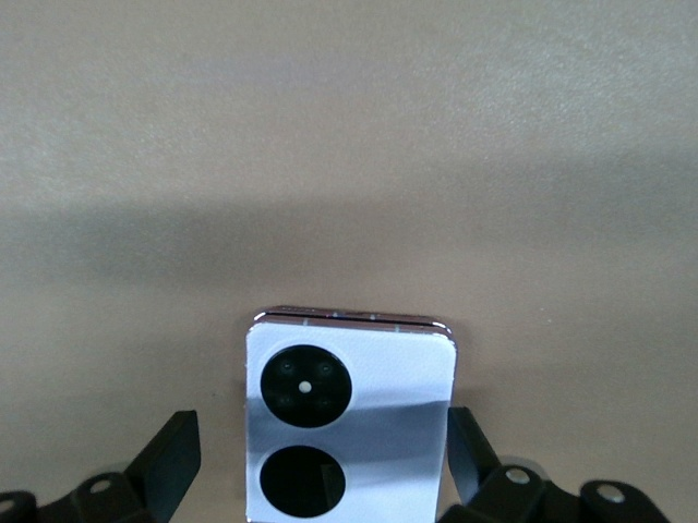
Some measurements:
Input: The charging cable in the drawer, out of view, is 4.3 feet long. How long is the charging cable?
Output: 4.3 feet
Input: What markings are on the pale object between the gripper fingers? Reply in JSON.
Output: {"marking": "two large black circles"}
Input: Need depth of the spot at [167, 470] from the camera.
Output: ~0.123m
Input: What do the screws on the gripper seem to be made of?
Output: They seem to be made of metal.
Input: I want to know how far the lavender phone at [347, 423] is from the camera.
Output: ~0.151m
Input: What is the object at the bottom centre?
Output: It is a phone, seen from the back.
